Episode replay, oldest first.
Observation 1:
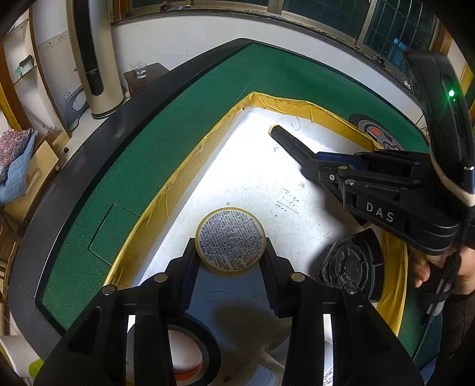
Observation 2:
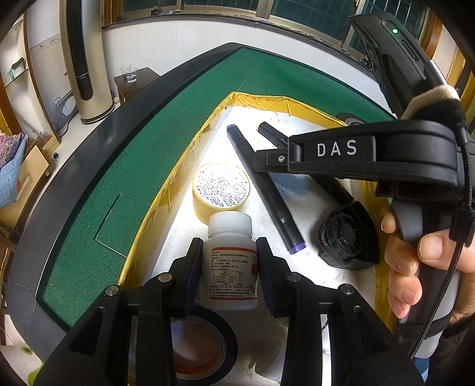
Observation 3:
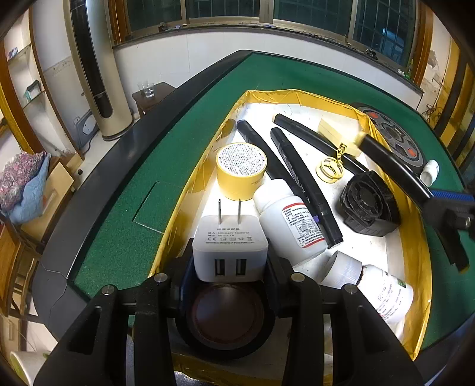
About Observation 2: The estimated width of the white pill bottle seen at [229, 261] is 3.2 cm.
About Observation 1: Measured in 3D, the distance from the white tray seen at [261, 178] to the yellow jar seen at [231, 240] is 8.1 cm.
